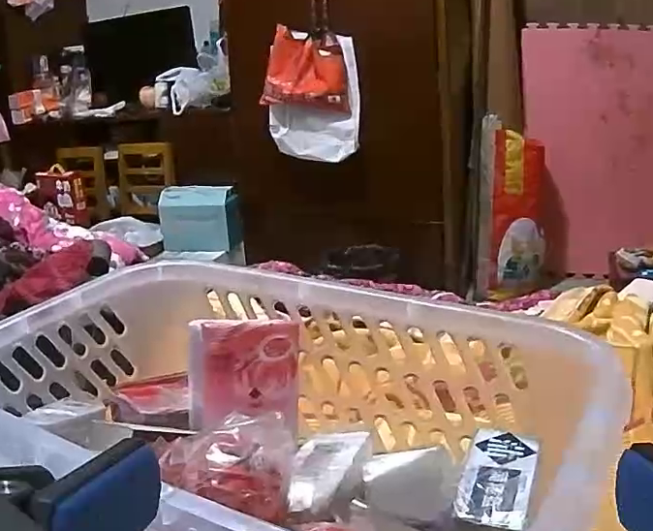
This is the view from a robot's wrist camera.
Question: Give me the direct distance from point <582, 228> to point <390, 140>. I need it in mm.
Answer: That's roughly 822 mm.

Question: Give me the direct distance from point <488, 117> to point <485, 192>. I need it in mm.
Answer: That's roughly 264 mm.

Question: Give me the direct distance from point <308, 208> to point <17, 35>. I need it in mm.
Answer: That's roughly 1623 mm.

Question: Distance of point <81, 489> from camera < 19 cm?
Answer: yes

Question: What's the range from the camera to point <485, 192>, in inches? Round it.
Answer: It's 97 in away.

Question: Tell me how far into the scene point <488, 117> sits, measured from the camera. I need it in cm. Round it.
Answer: 246 cm from the camera.

